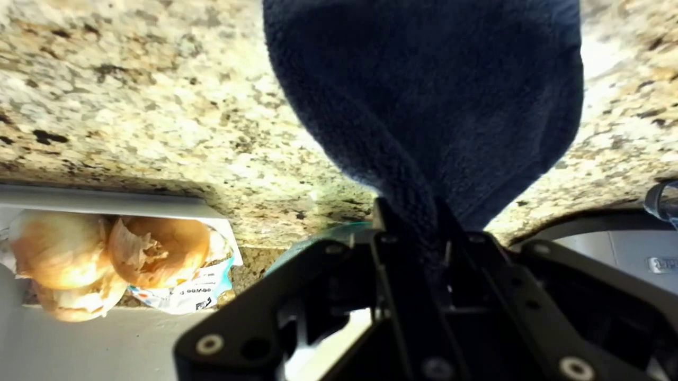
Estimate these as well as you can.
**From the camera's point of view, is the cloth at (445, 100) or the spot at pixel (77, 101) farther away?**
The spot at pixel (77, 101).

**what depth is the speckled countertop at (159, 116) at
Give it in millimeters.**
264 millimeters.

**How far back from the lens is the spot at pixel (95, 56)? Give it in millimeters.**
208 millimeters.

